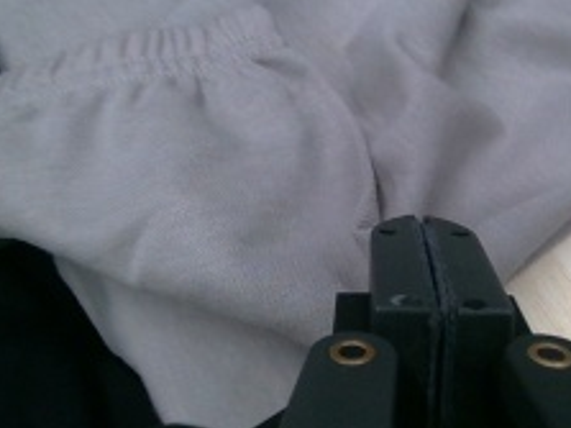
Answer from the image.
- the point at (x=531, y=308)-the point at (x=418, y=393) closer to camera: point at (x=418, y=393)
- the point at (x=533, y=375)-the point at (x=295, y=1) closer to camera: point at (x=533, y=375)
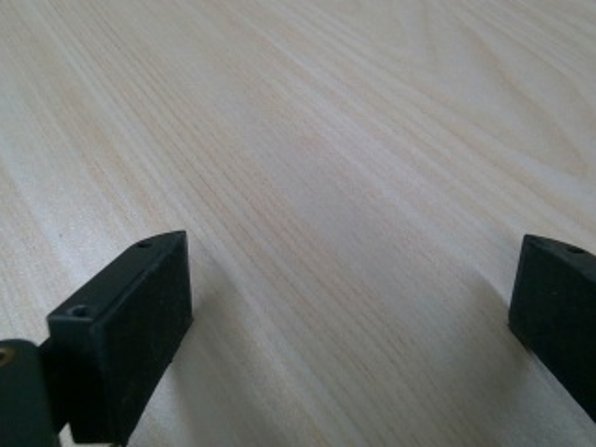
- the point at (x=226, y=360)-the point at (x=142, y=164) closer to camera: point at (x=226, y=360)
- the point at (x=185, y=92)-the point at (x=183, y=362) closer to camera: point at (x=183, y=362)
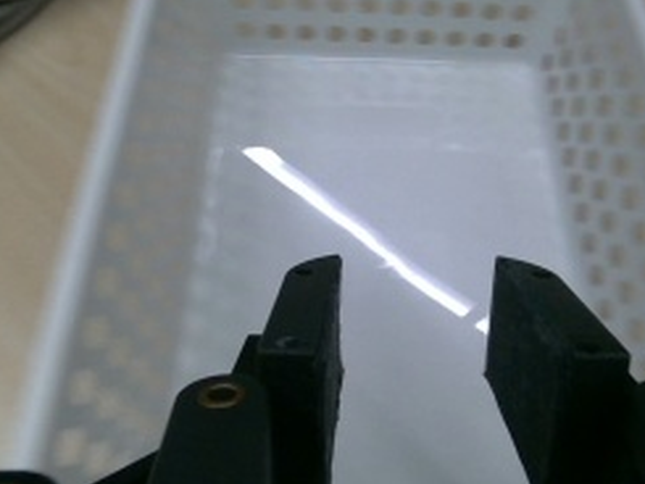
- the point at (x=354, y=51)-the point at (x=396, y=259) closer to camera: point at (x=396, y=259)
- the point at (x=298, y=416)-the point at (x=440, y=424) closer to camera: point at (x=298, y=416)
